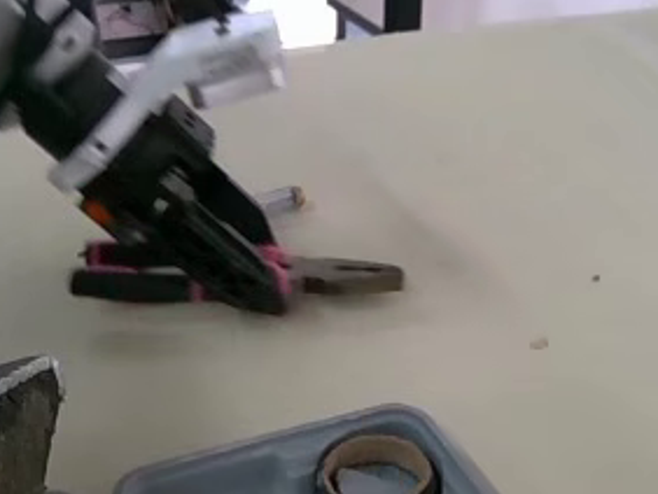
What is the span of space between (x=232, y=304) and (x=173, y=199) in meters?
0.06

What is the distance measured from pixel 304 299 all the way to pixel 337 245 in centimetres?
5.6

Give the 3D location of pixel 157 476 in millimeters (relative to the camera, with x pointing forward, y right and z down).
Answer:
(307, -60, 79)

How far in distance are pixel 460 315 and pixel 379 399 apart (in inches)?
2.94

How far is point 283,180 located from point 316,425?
0.25 meters

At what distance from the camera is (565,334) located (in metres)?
0.42

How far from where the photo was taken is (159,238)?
40.8cm

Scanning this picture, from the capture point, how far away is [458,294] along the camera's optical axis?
0.45 meters

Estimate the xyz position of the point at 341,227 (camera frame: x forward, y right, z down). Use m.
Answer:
(0.504, 0.006, -0.011)

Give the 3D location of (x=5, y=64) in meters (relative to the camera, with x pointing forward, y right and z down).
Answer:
(0.379, -0.134, -0.076)

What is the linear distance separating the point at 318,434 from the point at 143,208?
0.14 m

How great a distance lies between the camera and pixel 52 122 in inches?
15.23

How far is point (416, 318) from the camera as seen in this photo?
16.85 inches

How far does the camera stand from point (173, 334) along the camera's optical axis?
0.41 meters

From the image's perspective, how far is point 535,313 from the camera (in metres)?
0.43

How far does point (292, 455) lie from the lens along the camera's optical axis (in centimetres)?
32.1

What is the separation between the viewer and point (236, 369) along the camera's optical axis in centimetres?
39.2
